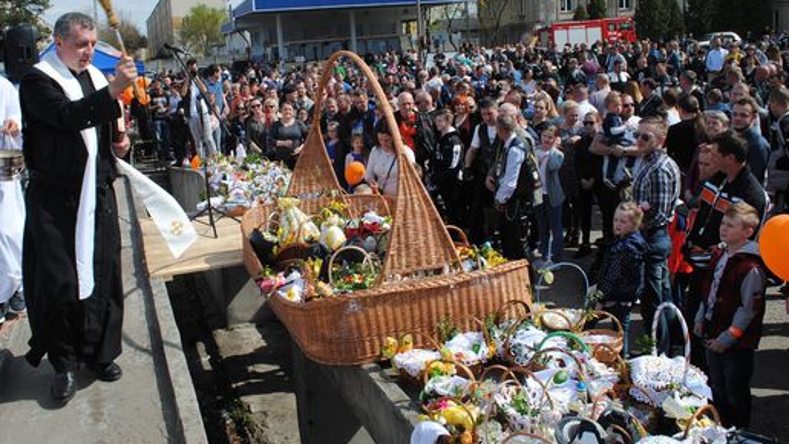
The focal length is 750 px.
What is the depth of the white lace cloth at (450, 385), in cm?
317.4
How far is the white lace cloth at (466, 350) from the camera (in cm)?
357.2
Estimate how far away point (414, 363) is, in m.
3.52
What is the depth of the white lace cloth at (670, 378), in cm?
294.7
